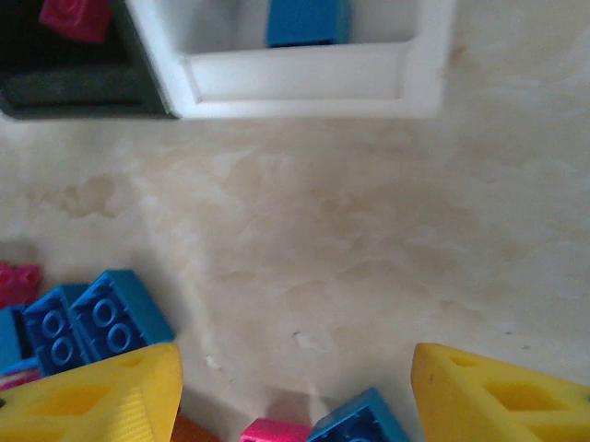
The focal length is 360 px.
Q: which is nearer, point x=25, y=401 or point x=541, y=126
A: point x=25, y=401
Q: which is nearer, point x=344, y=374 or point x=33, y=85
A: point x=344, y=374
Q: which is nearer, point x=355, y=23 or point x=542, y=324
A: point x=542, y=324
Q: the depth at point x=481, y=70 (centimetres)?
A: 16.4
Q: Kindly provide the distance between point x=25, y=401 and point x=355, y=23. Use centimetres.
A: 19.7
